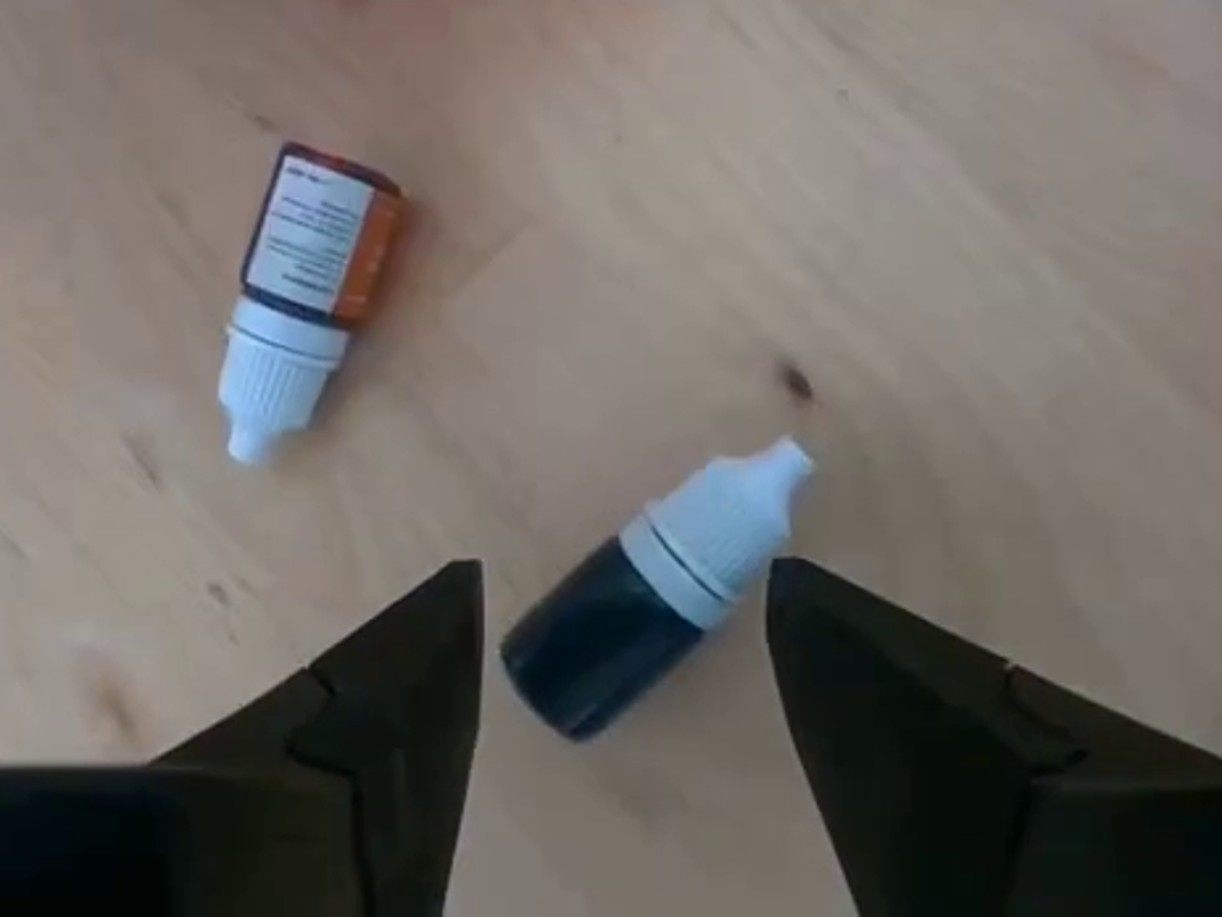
### Actual length of the orange-labelled bottle at <304, 285>, please. Answer in a sentence.
I'd guess 5.0 centimetres.

### Estimate how far from the lens the desk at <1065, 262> is. Tell me briefly.
Somewhere near 11.0 centimetres.

### What width must the gripper clear to close on the orange-labelled bottle at <304, 285>? Tell me briefly.
Close to 1.8 centimetres.

### Distance between the desk and the orange-labelled bottle at <304, 285> please
Answer in a sentence.
It comes to 10.4 centimetres.

### depth from camera for the dark dropper bottle at <649, 594>
Tell me briefly.
Roughly 10.9 centimetres.

